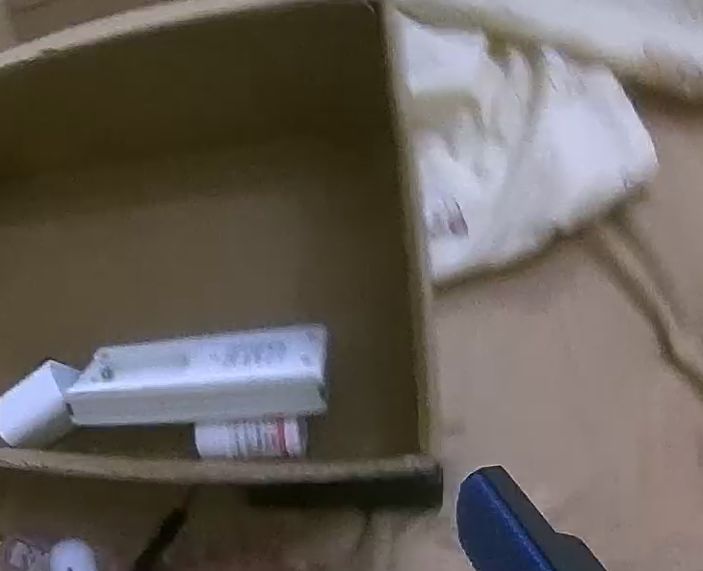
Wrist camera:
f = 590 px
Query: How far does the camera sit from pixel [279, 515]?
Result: 9.9 in
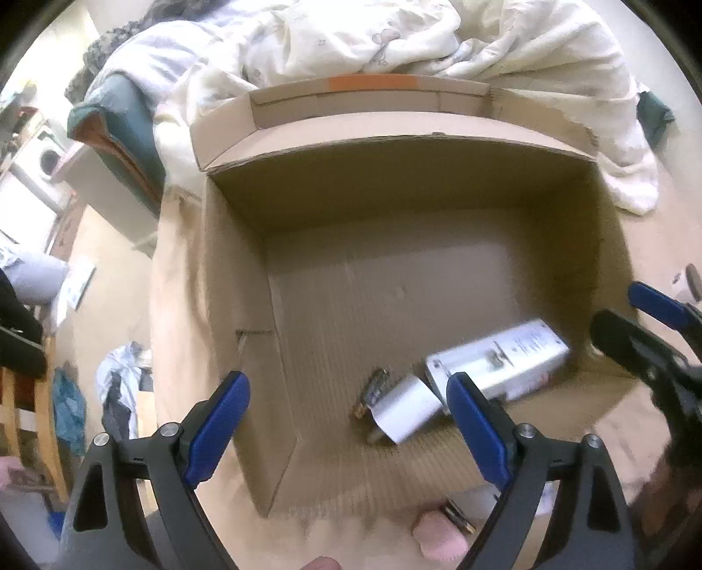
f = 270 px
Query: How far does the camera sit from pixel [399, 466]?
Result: 5.5 in
